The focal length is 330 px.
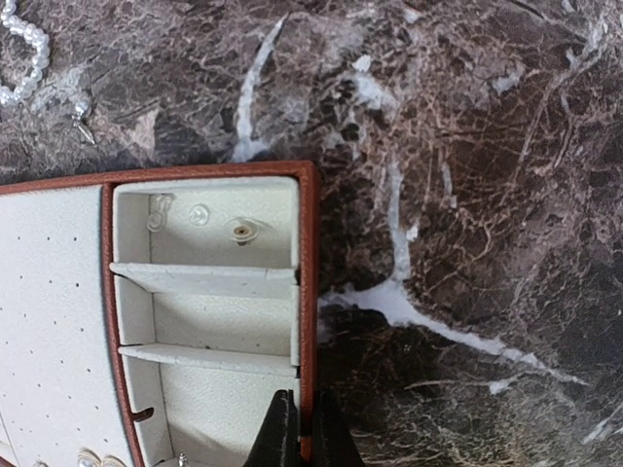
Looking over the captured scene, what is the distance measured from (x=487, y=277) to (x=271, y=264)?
0.070 m

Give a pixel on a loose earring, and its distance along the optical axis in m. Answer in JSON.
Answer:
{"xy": [81, 110], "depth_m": 0.112}

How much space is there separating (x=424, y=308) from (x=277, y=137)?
2.85 inches

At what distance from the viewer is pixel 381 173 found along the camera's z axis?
0.322ft

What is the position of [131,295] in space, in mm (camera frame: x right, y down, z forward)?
(-51, 18, 90)

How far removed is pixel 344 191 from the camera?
101 mm

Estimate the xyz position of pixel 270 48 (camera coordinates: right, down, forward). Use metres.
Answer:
(-0.011, -0.061, 0.097)

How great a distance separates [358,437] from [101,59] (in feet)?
0.605

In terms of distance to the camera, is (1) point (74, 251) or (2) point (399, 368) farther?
(2) point (399, 368)

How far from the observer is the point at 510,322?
98 millimetres

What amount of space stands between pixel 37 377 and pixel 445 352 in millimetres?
151

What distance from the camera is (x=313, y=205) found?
0.264 feet

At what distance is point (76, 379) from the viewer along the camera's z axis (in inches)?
3.44

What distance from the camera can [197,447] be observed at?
0.331 feet

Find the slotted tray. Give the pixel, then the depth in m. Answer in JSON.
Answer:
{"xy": [307, 254], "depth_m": 0.076}

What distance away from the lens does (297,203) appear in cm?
7.7

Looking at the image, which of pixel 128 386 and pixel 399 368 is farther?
pixel 399 368

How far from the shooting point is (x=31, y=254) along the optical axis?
8.8 cm
